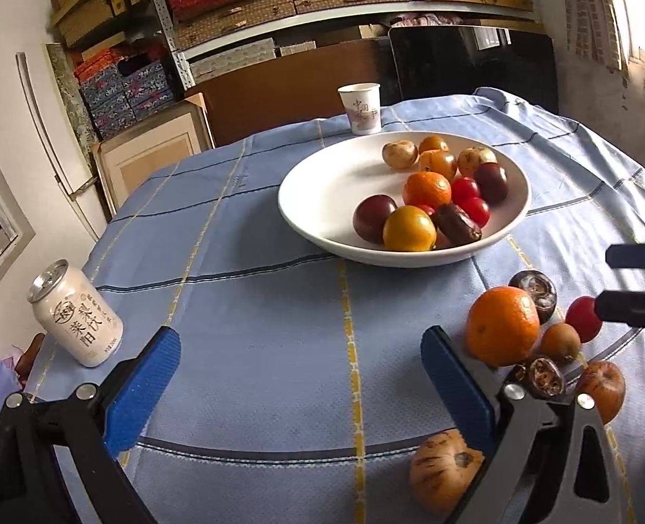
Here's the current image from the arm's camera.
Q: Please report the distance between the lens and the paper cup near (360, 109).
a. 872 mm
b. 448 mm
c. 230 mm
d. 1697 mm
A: b.
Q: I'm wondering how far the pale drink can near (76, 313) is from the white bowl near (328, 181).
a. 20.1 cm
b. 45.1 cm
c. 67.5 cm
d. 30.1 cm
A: d.
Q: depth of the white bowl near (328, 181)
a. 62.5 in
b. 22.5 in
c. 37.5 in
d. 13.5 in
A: d.
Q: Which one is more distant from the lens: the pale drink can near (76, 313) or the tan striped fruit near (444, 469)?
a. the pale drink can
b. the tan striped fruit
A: a.
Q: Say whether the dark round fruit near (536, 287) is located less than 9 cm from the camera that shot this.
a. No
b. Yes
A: a.
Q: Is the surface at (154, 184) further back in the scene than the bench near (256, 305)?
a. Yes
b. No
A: a.
